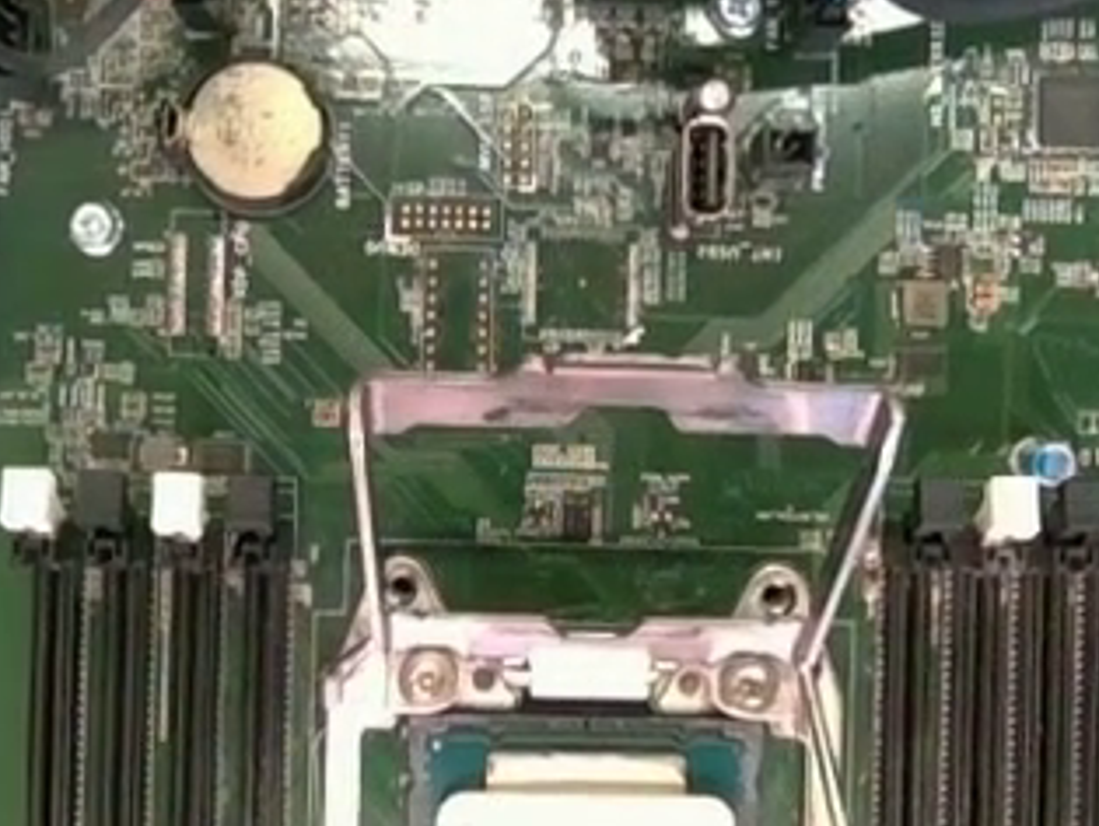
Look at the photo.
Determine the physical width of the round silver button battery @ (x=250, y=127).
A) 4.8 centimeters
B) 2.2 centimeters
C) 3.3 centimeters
B
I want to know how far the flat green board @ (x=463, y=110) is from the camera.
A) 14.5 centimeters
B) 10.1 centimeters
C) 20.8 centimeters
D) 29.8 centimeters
C
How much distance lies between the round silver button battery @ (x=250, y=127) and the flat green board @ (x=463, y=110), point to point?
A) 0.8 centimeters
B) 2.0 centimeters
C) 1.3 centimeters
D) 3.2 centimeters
D
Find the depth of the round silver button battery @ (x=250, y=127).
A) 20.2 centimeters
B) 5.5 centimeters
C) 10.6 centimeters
A
